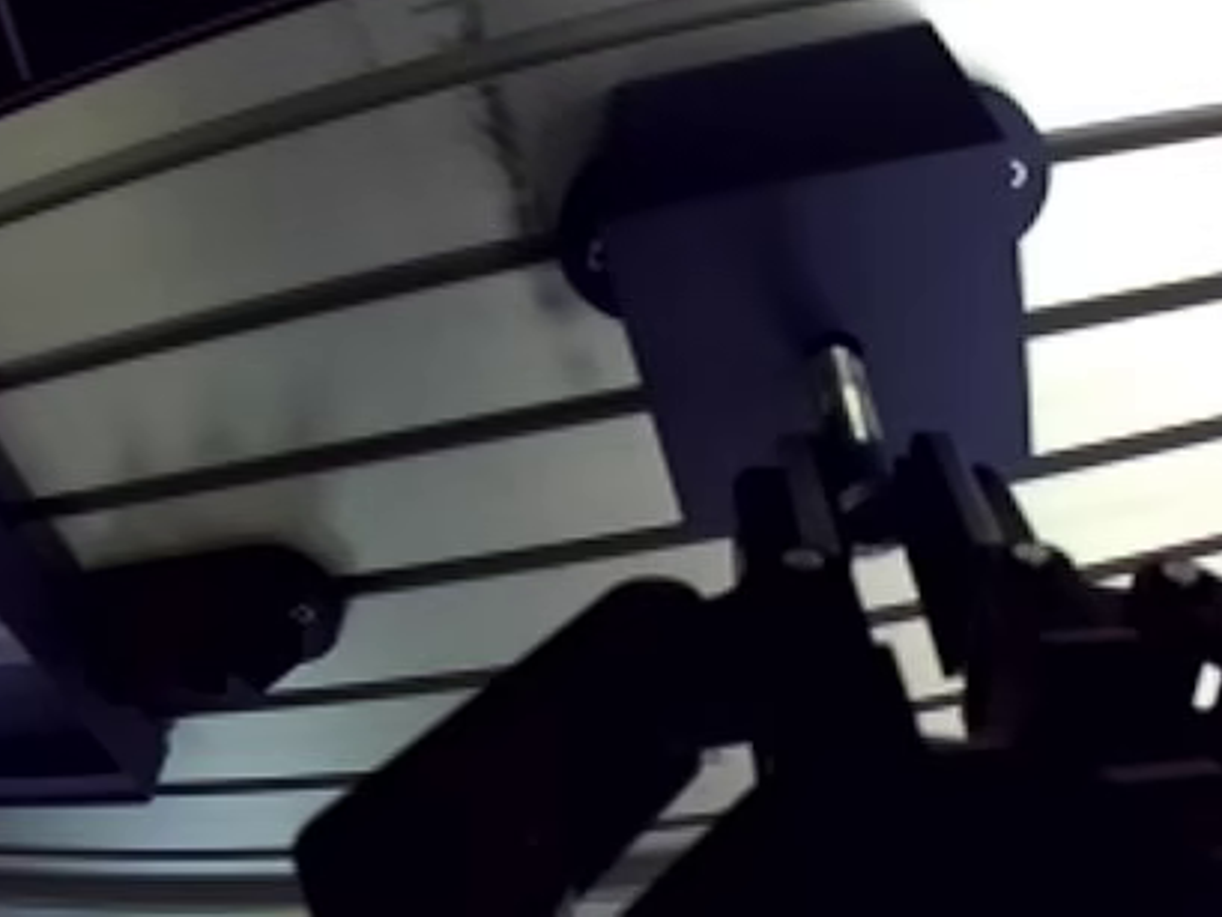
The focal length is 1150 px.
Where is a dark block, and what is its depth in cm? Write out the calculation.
Pixel: (814, 213)
Edges: (613, 318), (1023, 235)
Apparent size = sqrt((1023 - 613)**2 + (318 - 235)**2) = 418 px
Real size ~ 7.6 cm
Depth = focal length * real size / apparent size = 1150 * 7.6 / 418 = 20.9 cm
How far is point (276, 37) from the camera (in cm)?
25.0
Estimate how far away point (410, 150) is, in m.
0.267
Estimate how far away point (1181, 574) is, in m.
0.129
